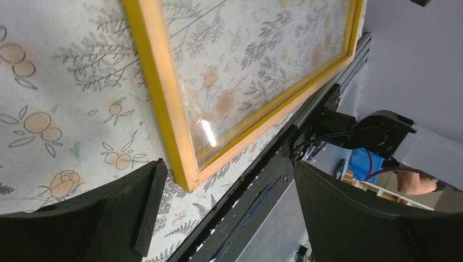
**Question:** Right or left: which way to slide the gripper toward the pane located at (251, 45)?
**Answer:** Right.

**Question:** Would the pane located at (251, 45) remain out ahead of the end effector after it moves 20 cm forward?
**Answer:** No.

